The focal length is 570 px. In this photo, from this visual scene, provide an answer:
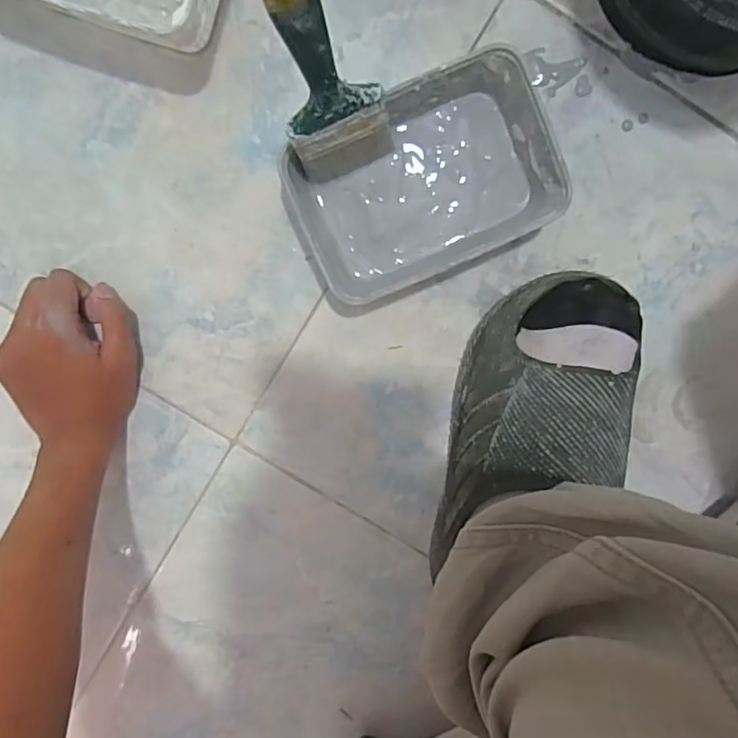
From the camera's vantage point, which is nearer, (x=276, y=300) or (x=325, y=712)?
(x=276, y=300)

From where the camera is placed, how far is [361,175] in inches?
16.30

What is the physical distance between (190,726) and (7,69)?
55.7 cm

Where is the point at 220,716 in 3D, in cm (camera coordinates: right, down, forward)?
(-13.2, 30.9, 50.8)

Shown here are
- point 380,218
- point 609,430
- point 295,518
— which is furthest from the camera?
point 295,518

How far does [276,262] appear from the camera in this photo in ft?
1.425

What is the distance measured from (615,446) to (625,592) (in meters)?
0.227

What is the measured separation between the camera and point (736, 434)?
45.3cm

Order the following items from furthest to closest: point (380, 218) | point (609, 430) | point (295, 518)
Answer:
point (295, 518) > point (380, 218) > point (609, 430)

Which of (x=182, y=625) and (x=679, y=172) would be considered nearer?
(x=679, y=172)

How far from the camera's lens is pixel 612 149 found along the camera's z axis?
416 millimetres

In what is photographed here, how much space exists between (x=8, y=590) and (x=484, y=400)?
30.5 centimetres

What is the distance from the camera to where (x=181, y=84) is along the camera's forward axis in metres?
0.417

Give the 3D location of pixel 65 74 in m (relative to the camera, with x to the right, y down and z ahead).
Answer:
(-0.225, -0.218, 0.422)

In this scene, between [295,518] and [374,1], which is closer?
[374,1]

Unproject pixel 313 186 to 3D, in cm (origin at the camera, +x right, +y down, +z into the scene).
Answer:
(-4.0, -13.1, 40.8)

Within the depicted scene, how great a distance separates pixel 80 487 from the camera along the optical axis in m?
0.372

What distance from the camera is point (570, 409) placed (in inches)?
14.90

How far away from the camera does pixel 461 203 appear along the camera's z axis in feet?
1.373

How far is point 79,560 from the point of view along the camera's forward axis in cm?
35.2

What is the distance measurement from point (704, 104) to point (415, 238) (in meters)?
0.227

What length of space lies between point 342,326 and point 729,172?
305 mm

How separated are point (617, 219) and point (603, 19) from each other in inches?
5.49
